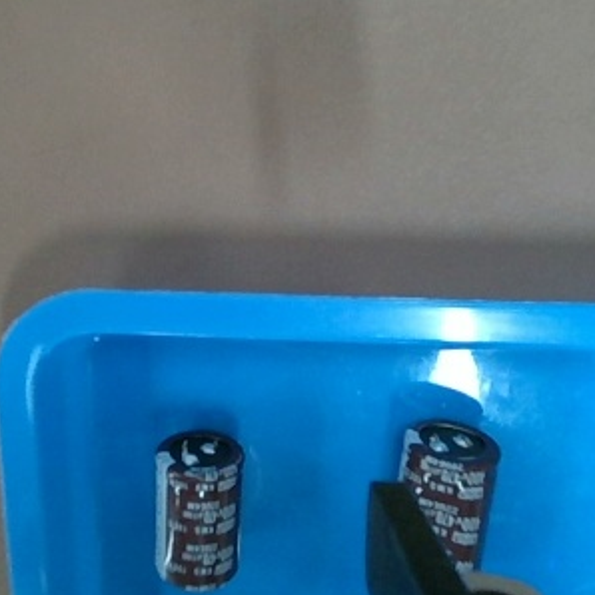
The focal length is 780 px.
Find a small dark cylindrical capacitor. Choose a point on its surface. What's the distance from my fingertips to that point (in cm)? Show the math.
Where the fingertips would meet: pixel (139, 522), depth: about 16.4 cm
Small dark cylindrical capacitor: pixel (196, 462), depth: about 25.6 cm
Forward = object depth - fingertip depth = 25.6 - 16.4 = 9.2 cm
Right of the fingertips: about 1.3 cm
Down from the fingertips: about 1.5 cm
Total distance = sqrt(forward^2 + right^2 + down^2) = sqrt(9.2^2 + 1.3^2 + 1.5^2) = 9.4 cm
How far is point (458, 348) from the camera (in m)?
0.26
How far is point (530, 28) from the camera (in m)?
0.23
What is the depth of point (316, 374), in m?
0.27
